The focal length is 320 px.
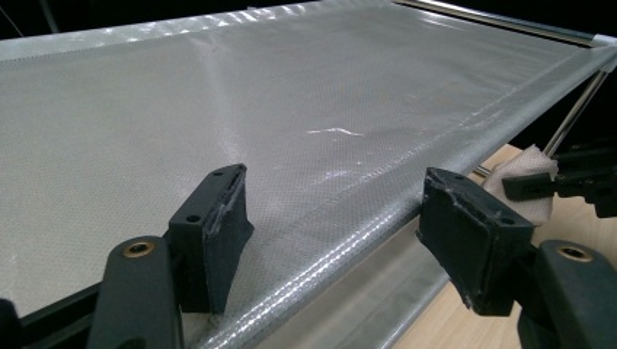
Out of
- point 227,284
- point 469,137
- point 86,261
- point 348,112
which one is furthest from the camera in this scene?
point 348,112

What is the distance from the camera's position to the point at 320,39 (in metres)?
0.344

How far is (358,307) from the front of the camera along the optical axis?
274mm

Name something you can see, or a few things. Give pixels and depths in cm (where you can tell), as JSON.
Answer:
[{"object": "silvery mesh sheet", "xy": [220, 95]}, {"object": "beige waffle-weave cloth", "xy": [527, 163], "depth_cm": 31.8}]

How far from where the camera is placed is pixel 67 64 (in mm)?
284

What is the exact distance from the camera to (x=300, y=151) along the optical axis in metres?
0.185

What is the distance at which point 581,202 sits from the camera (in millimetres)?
395

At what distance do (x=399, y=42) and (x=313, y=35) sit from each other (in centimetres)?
9.5

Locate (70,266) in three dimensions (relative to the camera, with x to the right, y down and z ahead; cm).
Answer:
(-8.1, 3.2, 10.7)

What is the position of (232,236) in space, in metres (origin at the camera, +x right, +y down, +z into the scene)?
(-0.021, 0.017, 0.086)

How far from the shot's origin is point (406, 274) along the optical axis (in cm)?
30.4

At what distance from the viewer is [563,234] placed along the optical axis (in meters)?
0.352

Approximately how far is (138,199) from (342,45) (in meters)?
0.258

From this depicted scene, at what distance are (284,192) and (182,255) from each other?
0.281ft

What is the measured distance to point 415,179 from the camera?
136 millimetres

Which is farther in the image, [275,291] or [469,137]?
[469,137]

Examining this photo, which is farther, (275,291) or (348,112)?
(348,112)

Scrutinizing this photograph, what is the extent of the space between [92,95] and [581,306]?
29.4cm
